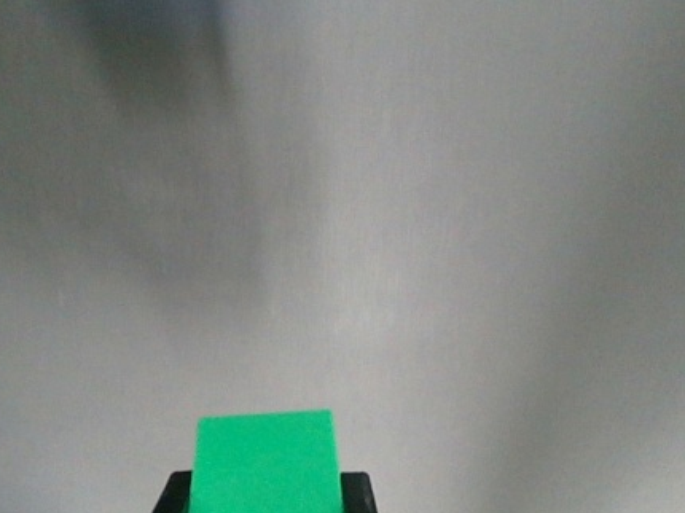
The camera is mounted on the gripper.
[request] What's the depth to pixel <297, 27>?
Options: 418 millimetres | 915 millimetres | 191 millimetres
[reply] 191 millimetres
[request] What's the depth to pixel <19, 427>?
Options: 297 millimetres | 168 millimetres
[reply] 297 millimetres
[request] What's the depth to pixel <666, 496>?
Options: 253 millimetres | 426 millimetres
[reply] 426 millimetres
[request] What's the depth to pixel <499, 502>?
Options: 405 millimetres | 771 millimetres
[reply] 405 millimetres
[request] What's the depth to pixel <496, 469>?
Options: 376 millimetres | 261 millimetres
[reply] 376 millimetres
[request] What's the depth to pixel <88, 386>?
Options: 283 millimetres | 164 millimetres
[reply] 283 millimetres
